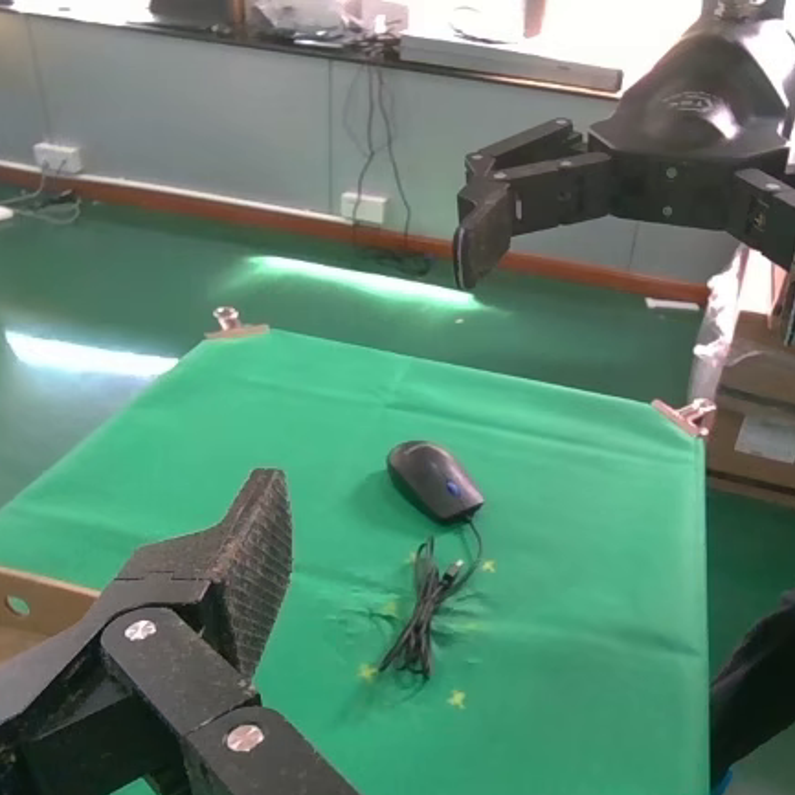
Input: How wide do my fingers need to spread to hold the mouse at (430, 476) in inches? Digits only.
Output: 2
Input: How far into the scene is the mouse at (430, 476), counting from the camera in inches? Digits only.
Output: 29
